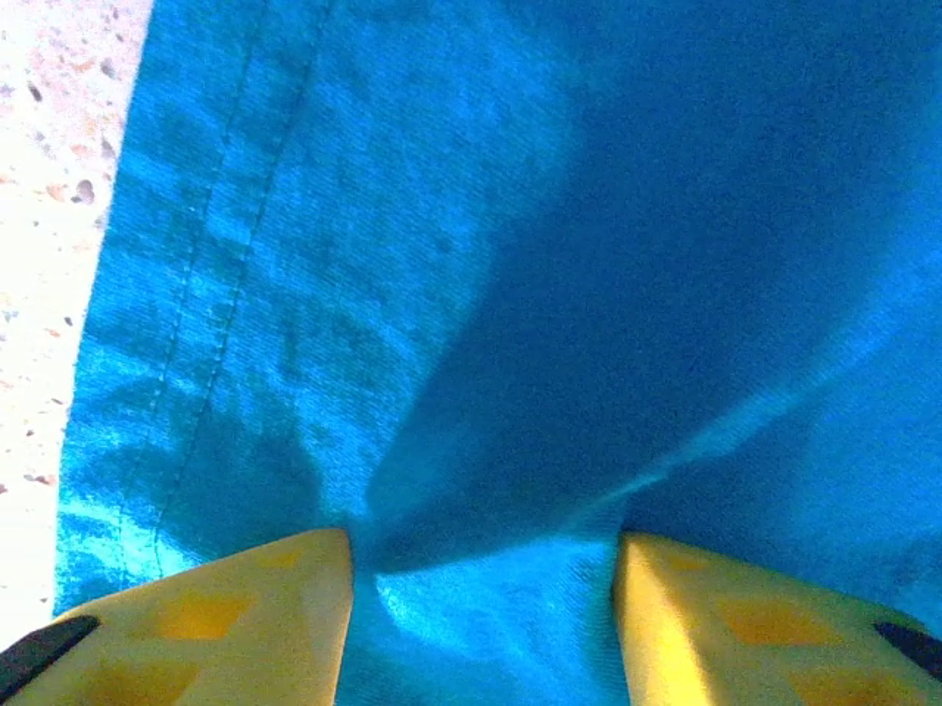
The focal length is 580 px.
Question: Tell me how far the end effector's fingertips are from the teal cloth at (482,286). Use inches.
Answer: Approximately 1.8 in.

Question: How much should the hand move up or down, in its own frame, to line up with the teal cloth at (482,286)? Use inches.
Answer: 1.8 in up.

